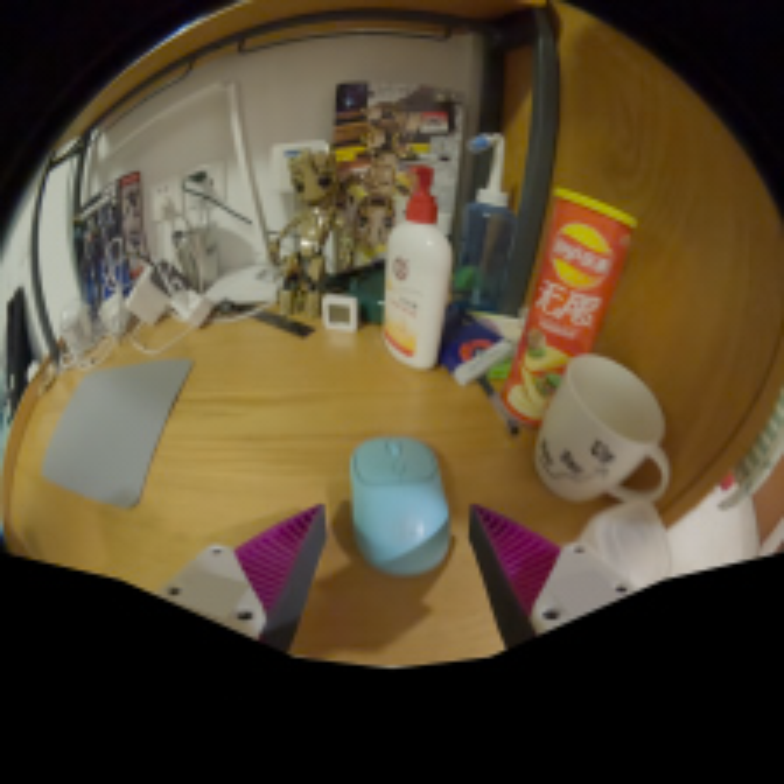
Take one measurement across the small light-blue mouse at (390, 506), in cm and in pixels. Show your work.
Actual size ~ 5.8 cm
Edges: (356, 509), (447, 503)
Size in pixels = sqrt((447 - 356)**2 + (509 - 503)**2) = 91 px
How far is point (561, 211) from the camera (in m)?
0.161
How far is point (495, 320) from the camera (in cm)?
38.3
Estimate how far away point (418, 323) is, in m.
0.287
